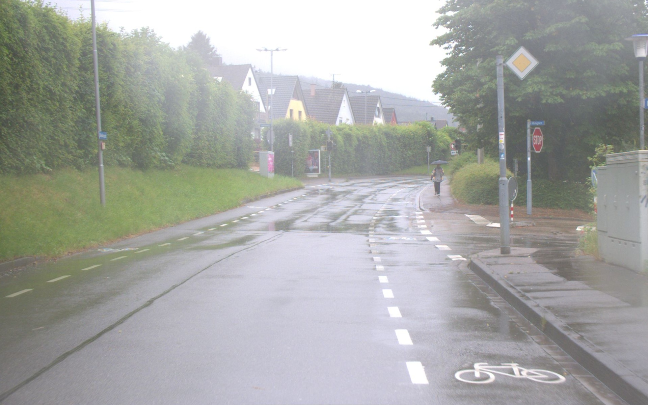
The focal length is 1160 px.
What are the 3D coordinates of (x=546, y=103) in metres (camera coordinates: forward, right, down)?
(47.02, 9.12, -3.84)

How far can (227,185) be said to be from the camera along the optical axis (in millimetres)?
48271

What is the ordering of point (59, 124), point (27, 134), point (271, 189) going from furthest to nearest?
point (271, 189)
point (59, 124)
point (27, 134)

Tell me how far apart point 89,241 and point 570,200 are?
77.3ft

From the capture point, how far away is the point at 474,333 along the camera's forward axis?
10937mm

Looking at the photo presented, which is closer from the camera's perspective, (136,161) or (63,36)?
(63,36)

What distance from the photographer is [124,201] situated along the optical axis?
3124 centimetres

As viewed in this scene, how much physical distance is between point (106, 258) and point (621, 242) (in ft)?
49.3

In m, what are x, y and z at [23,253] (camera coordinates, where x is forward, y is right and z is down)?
(20.10, -5.18, 0.96)

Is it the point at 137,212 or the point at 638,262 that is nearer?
the point at 638,262

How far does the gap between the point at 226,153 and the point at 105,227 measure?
32.7 metres

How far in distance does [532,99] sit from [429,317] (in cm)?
3250

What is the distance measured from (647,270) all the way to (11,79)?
17127 mm

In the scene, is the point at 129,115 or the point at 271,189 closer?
the point at 129,115

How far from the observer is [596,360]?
29.6 feet

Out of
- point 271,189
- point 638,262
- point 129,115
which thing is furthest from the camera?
point 271,189

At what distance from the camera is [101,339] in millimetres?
10334

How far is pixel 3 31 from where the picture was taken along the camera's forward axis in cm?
2672

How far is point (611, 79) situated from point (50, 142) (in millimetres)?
21480

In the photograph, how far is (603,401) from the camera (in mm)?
7953

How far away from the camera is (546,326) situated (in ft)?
36.3

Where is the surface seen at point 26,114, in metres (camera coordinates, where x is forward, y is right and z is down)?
(28.23, -7.21, -2.03)

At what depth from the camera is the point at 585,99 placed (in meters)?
45.3
